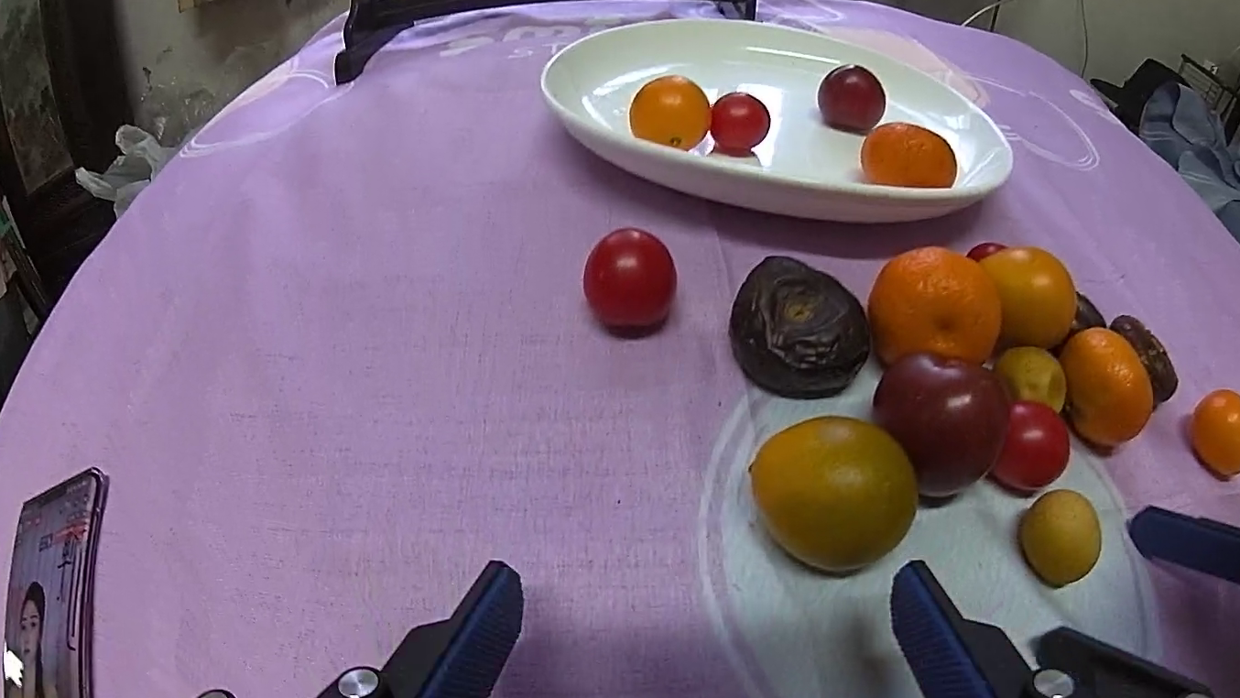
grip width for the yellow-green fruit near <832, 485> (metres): 0.038
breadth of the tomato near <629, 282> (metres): 0.029
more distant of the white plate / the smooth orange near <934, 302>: white plate
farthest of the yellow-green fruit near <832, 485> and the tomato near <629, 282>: tomato
